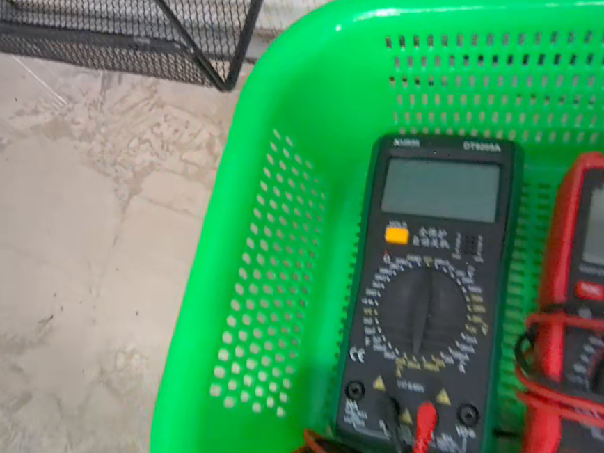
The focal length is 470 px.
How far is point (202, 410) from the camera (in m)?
0.20
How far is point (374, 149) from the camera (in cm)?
29.1
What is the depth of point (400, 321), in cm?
24.7
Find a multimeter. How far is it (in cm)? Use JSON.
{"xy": [441, 203], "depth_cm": 26.4}
